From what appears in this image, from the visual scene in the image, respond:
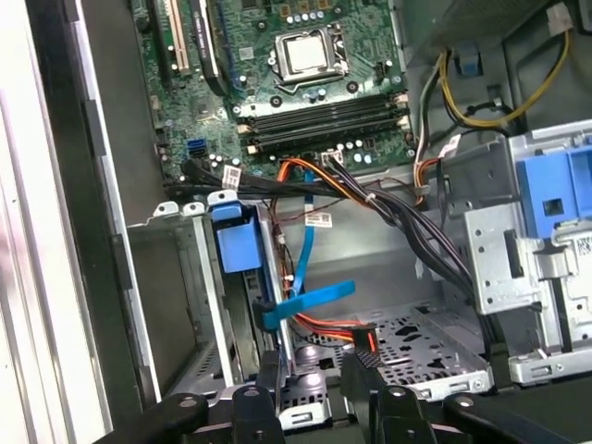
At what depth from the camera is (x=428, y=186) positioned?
1.063ft

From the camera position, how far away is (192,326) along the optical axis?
14.18 inches

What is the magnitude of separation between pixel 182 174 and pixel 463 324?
0.291 metres

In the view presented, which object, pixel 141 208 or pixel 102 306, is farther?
pixel 141 208

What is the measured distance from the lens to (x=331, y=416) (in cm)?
20.9

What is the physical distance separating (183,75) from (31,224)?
0.727 ft

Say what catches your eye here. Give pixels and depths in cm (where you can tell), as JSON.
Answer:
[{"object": "loose blue ribbon cable", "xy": [311, 304]}, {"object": "disk", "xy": [237, 241], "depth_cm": 21.8}]

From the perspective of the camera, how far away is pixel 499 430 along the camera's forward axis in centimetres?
9.4

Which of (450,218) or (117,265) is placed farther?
(450,218)

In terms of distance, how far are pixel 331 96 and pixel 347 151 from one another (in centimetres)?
5.5

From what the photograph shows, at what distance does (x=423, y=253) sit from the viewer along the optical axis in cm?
25.6

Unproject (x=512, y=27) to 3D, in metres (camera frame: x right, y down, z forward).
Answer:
(0.193, -0.176, 0.319)

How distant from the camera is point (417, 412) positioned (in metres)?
0.099

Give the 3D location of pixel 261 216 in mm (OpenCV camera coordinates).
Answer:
(-21, -7, 237)

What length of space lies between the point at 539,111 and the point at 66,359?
0.521 metres

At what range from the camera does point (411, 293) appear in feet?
1.242

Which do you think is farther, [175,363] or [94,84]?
[175,363]

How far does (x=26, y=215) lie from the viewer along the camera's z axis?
378 mm
